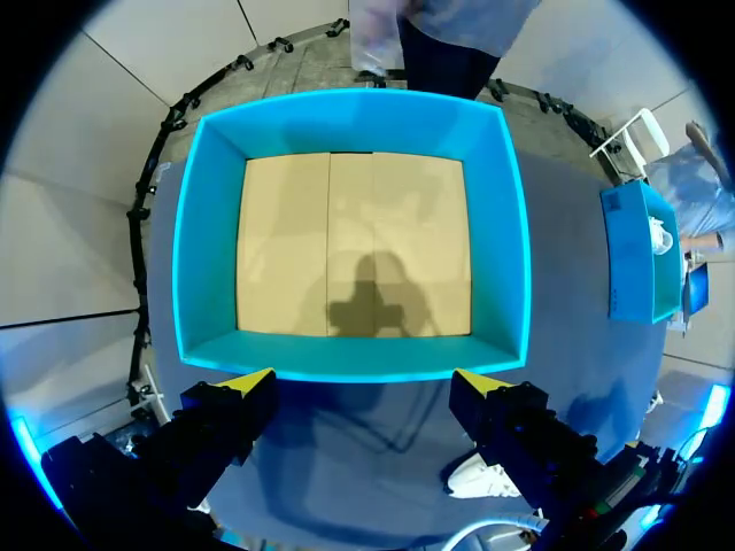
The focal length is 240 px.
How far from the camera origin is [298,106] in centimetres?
22.2

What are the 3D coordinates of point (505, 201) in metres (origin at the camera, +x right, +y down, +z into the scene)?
(0.157, -0.089, 0.230)

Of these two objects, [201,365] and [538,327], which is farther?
[538,327]

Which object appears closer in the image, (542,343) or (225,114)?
(225,114)

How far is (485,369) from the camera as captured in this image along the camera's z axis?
0.204 metres

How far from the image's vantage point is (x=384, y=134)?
29.0 centimetres

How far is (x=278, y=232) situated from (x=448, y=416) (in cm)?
39.9

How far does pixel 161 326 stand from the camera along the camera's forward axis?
1.120 feet

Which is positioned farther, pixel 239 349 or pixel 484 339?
pixel 484 339

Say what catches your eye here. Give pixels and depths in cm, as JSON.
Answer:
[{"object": "bare cardboard floor", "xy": [354, 243], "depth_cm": 33.9}]

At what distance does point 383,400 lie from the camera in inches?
13.51

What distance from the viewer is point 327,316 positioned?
33.8 cm

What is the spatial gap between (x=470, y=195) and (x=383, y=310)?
0.217m

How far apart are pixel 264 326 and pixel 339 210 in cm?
20.4

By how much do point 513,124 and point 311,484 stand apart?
6.490 ft

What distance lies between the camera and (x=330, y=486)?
342 millimetres

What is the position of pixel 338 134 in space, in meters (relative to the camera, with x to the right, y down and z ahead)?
(-0.038, -0.202, 0.290)

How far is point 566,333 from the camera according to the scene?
346 millimetres
